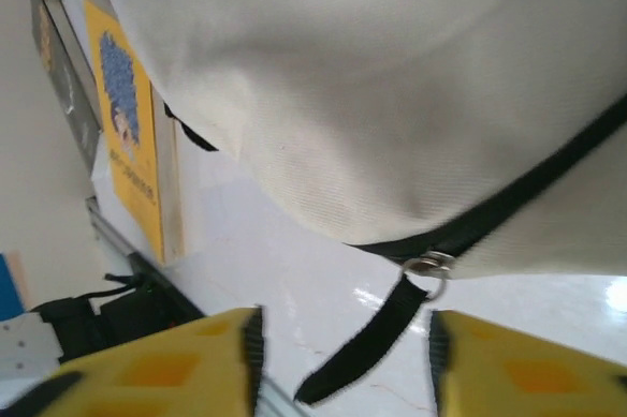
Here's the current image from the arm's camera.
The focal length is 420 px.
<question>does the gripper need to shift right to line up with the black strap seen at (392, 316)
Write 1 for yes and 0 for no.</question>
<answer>1</answer>
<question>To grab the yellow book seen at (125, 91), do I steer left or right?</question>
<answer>left</answer>
